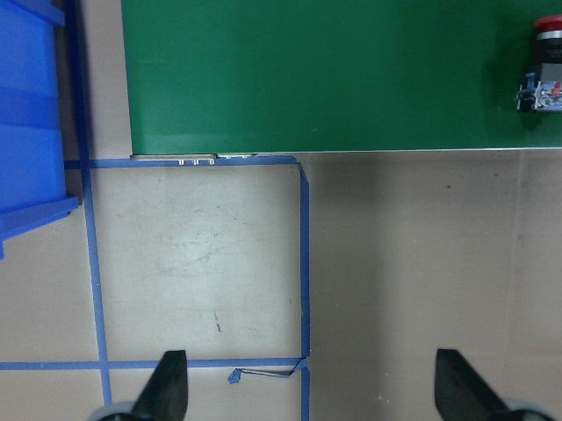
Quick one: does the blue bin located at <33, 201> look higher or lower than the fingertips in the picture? higher
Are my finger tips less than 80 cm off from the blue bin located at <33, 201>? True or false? true
